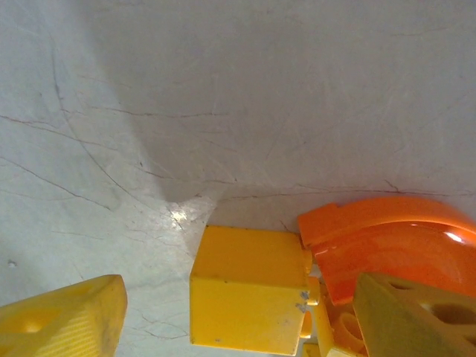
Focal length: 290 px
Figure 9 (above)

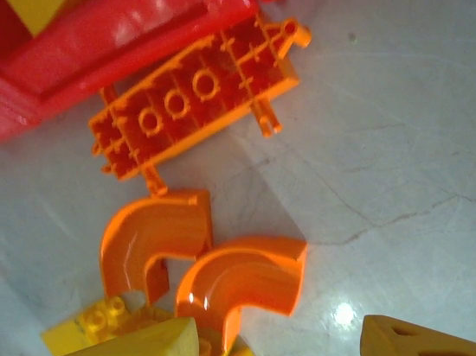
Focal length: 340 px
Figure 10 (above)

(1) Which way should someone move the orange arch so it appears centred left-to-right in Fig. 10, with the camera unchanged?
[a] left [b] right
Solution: b
